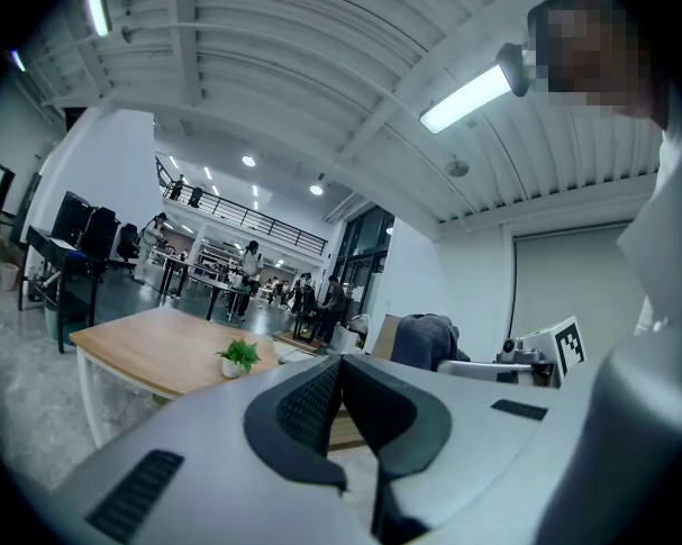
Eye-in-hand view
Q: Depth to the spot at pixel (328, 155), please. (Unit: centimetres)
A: 173 cm.
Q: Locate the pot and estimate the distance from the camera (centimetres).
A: (234, 366), 64 cm
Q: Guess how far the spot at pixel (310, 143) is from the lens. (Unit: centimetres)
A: 163 cm.
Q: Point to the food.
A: No food in view.
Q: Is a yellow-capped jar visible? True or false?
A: False.
